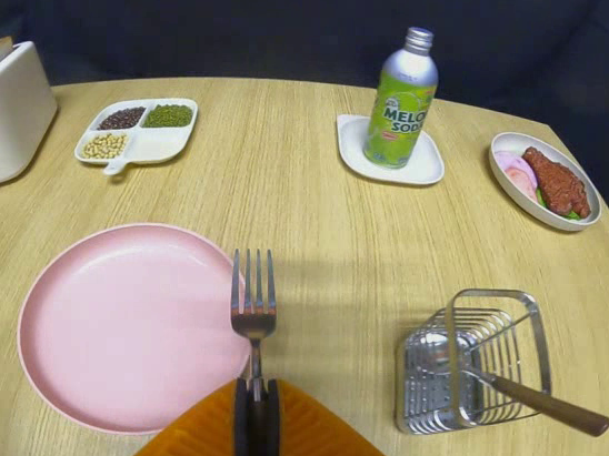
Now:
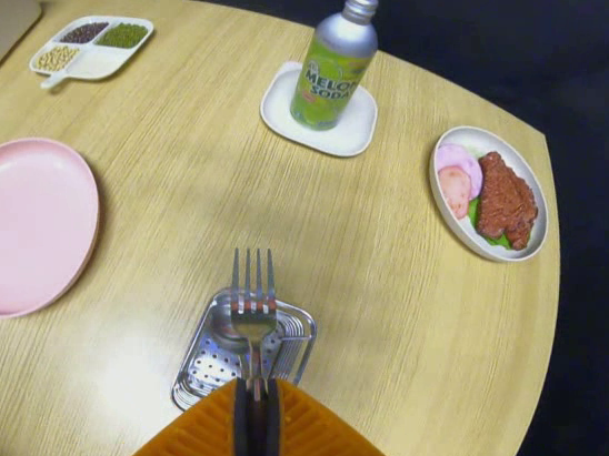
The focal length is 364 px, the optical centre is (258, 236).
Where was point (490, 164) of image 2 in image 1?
[533, 158]
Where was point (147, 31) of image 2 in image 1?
[191, 109]
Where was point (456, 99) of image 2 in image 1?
[474, 116]
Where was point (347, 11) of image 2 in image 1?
[409, 45]
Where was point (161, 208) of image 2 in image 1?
[300, 268]
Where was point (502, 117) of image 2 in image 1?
[512, 120]
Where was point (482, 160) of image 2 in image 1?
[525, 156]
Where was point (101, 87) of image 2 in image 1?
[170, 168]
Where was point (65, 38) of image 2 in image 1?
[103, 126]
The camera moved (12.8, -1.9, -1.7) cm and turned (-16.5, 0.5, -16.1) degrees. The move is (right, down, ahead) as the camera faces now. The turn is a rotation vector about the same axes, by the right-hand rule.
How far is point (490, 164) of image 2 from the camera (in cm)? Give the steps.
Match in image 1: (533, 158)
Lens distortion: too large to triangulate
Estimated depth ≈ 36.6 cm
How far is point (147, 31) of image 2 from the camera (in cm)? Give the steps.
Match in image 1: (191, 109)
Lens distortion: too large to triangulate
Estimated depth ≈ 39.5 cm
